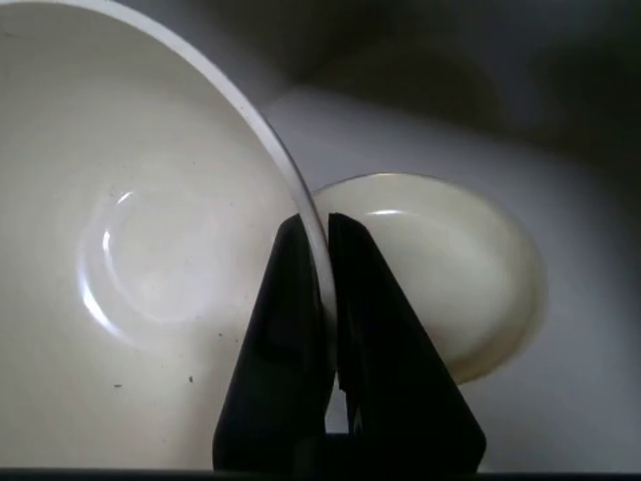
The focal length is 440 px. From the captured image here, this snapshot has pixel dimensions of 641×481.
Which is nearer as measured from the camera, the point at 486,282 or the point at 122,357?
the point at 122,357

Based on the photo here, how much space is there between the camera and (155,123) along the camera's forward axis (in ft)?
0.46

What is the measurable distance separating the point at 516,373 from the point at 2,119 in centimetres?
24.2

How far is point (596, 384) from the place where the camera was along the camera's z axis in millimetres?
214

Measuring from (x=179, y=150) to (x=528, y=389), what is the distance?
0.19 metres

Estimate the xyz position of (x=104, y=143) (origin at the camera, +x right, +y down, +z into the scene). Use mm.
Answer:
(-76, -34, 149)

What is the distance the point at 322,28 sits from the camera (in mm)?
388

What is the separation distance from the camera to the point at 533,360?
8.85 inches

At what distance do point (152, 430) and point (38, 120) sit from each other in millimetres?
115

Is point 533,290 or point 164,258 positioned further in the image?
point 533,290

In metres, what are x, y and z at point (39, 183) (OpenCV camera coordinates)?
(-0.102, -0.021, 0.151)

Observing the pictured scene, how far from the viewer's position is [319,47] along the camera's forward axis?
1.288 feet

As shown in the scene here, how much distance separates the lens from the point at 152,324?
0.17 meters

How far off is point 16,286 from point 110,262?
0.113 ft

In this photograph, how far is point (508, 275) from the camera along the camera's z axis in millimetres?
248

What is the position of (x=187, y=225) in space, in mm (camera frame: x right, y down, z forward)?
(-50, -6, 161)

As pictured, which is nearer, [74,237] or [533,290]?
[74,237]

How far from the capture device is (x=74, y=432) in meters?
0.15

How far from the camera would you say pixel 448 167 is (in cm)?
31.1

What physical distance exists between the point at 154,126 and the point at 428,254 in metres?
0.18

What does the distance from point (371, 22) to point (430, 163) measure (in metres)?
0.21
